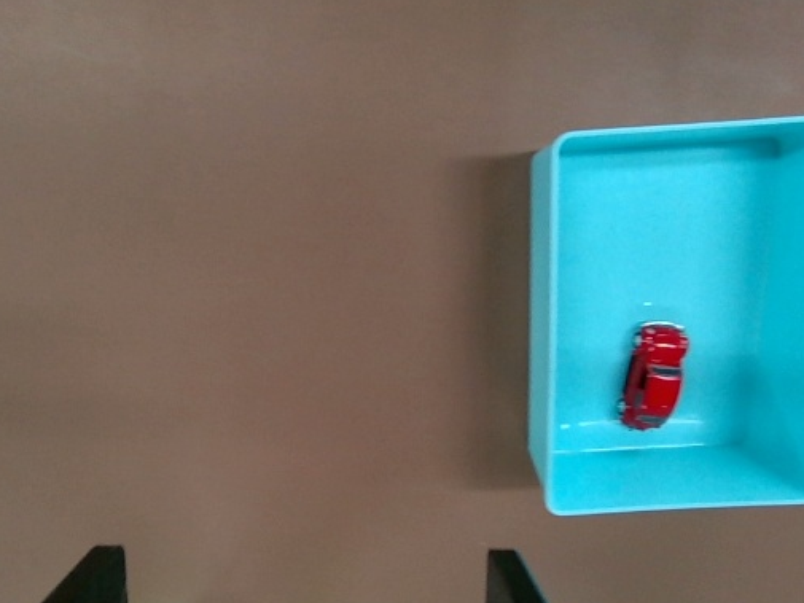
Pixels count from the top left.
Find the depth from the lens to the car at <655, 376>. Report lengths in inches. 22.5 inches
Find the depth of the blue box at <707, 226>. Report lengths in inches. 22.3 inches
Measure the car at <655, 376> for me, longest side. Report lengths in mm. 105 millimeters
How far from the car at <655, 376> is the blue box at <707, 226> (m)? 0.147 meters
